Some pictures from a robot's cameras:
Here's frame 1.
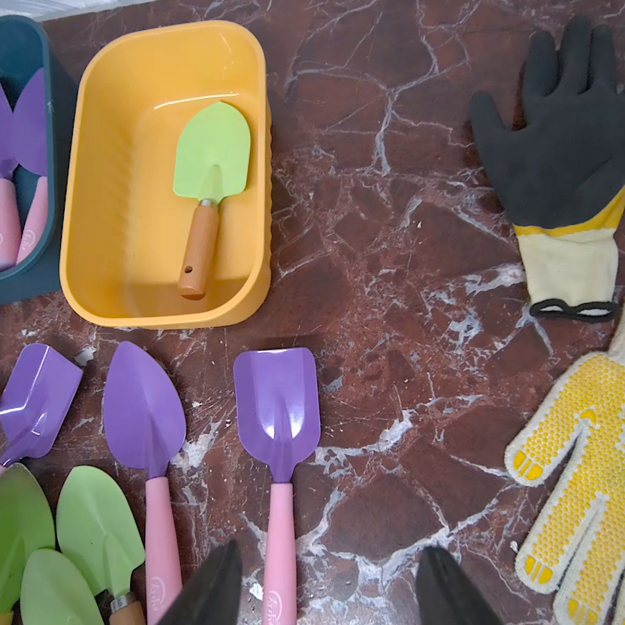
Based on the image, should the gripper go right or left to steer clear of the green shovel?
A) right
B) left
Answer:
A
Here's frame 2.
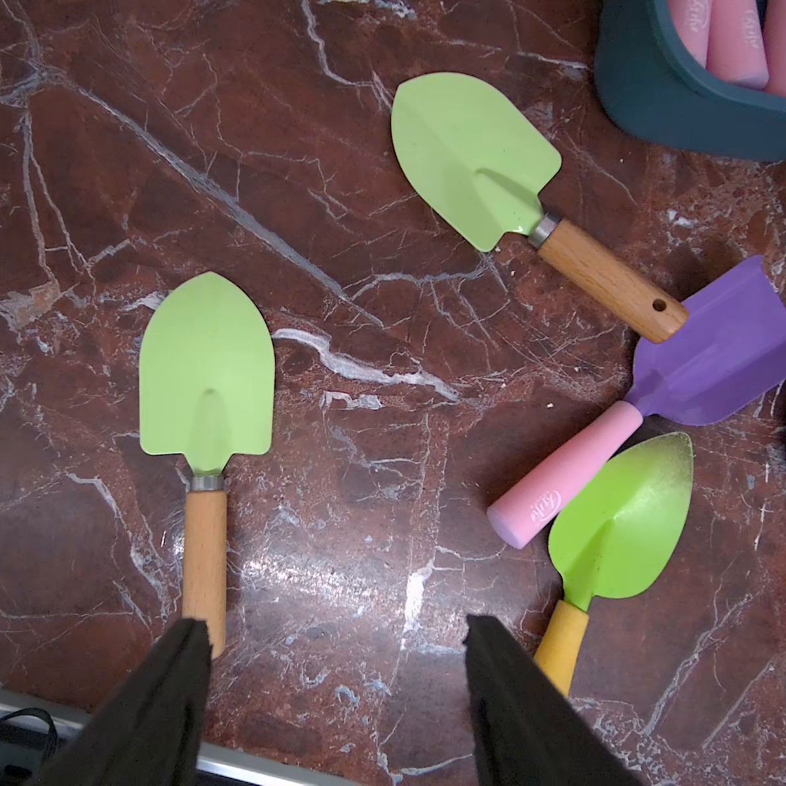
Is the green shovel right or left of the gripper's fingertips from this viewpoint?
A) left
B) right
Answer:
A
